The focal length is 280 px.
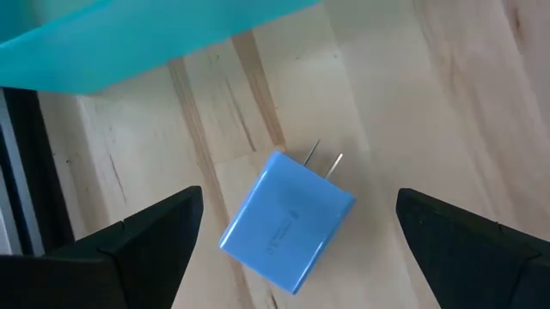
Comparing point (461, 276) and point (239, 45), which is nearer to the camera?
point (461, 276)

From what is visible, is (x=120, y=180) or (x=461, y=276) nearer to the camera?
(x=461, y=276)

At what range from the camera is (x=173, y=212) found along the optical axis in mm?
82

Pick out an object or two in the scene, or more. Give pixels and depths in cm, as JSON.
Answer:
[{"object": "blue charger block", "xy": [288, 221], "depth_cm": 12.6}]

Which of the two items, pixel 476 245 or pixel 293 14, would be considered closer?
pixel 476 245

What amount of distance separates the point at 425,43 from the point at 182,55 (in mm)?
135

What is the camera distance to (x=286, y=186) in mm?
126

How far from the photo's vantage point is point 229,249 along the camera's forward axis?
0.13 metres

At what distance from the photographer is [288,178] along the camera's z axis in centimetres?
12.6

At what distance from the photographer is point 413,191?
10.0 cm

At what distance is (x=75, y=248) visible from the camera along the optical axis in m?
0.06

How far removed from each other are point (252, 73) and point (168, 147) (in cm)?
6.5

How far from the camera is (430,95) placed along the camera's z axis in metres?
0.15

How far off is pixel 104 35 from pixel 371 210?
152 mm

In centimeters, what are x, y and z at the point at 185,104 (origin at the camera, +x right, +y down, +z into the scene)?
(-5.3, -3.0, 16.1)

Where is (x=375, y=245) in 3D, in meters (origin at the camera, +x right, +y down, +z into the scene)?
(0.053, 0.048, 0.150)

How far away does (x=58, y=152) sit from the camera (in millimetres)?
168

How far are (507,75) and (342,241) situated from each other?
12.3cm
